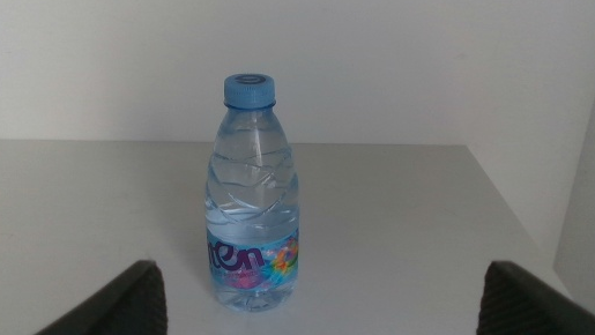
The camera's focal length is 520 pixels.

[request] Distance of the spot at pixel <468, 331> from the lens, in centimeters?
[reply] About 37.1 centimetres
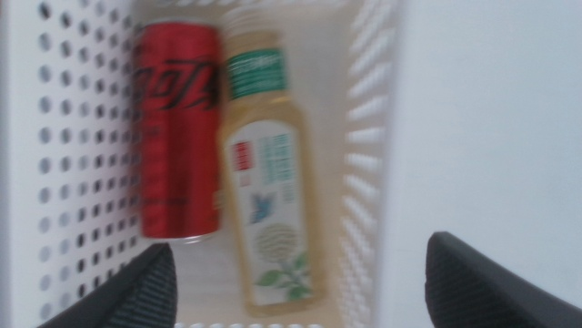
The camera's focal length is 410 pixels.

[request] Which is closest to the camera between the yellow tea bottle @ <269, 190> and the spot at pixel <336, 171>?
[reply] The yellow tea bottle @ <269, 190>
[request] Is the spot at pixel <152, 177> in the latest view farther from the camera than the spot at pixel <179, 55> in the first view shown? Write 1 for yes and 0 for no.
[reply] 0
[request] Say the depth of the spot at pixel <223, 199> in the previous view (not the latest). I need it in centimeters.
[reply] About 33.9 centimetres
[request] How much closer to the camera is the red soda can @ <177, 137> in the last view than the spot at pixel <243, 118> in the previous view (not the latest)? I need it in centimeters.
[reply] 8.4 centimetres
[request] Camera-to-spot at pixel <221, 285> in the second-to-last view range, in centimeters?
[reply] About 37.1 centimetres
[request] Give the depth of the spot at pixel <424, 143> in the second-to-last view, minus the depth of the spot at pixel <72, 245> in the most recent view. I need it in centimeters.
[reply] 45.5 centimetres
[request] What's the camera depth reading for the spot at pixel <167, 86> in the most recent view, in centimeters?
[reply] About 24.3 centimetres
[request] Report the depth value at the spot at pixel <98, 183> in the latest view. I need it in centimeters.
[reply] About 23.5 centimetres
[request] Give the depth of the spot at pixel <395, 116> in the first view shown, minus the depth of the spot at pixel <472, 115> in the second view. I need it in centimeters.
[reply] 34.0 centimetres
